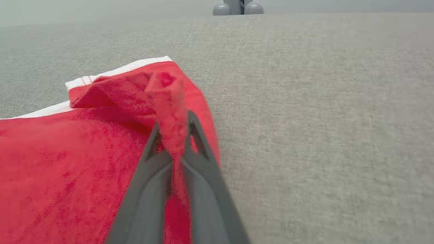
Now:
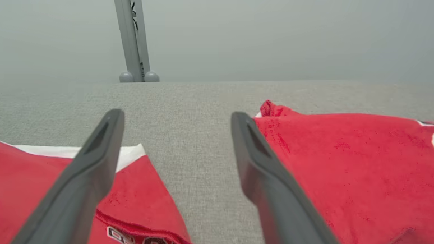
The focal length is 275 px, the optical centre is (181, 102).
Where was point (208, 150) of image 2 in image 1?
[428, 138]
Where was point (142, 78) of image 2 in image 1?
[241, 9]
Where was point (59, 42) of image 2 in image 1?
out of view
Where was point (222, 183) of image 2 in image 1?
out of view
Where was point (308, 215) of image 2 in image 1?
on the gripper
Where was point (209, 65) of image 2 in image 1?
out of view
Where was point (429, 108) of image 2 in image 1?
out of view
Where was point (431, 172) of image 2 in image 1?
out of view
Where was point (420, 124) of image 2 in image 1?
out of view
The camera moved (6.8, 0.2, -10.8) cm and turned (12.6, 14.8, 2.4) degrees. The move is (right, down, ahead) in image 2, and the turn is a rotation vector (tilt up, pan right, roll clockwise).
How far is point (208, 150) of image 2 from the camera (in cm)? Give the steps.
Match in image 1: (428, 138)
Lens distortion: too large to triangulate
Estimated depth ≈ 27.7 cm
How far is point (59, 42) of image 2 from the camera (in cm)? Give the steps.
Match in image 1: out of view, so can't triangulate
Estimated depth ≈ 73.0 cm
